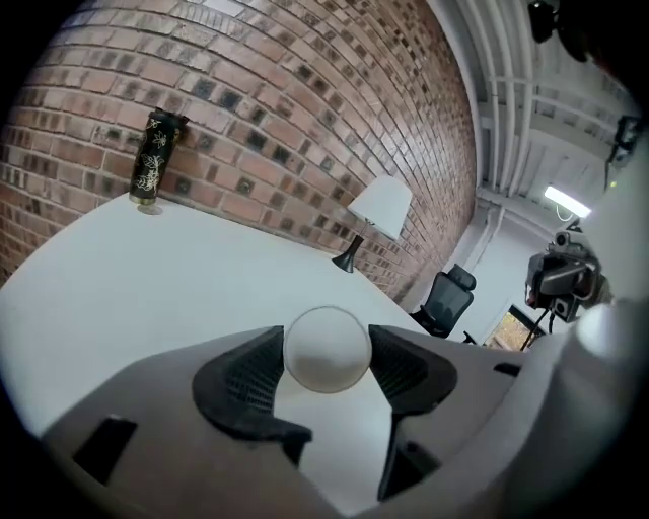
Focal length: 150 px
The distance from the camera to the office chair at (446,300) comes out to one thousand three hundred fifty-two millimetres.
The distance from the camera to the spot at pixel (391,278) comes out to one thousand two hundred fifty-eight millimetres.
The distance from the camera to the spot at pixel (206,338) comes out to one hundred fifteen millimetres.
The distance from the camera to the spot at pixel (383,163) comes out to five hundred seventy-three millimetres.
The distance from the camera to the spot at pixel (302,211) comes out to five hundred five millimetres.
The distance from the camera to the spot at pixel (414,238) comes out to one thousand one hundred twenty-three millimetres.
The distance from the camera to the spot at pixel (262,340) comes out to seventy-one millimetres.
